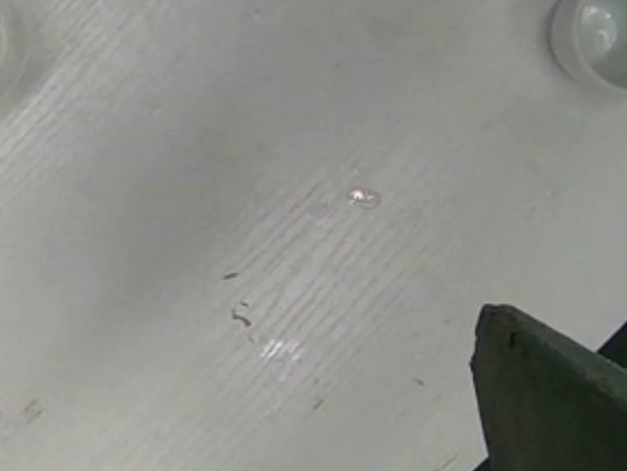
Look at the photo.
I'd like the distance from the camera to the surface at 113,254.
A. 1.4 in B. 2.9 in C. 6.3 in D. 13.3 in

D.

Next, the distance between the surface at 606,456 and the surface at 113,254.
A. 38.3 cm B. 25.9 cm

B.

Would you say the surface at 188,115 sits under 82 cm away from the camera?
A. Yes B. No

A.

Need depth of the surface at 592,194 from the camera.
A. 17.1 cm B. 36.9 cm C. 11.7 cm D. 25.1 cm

B.

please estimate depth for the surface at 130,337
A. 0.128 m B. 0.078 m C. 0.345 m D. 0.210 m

C.

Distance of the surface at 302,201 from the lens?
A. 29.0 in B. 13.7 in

B.

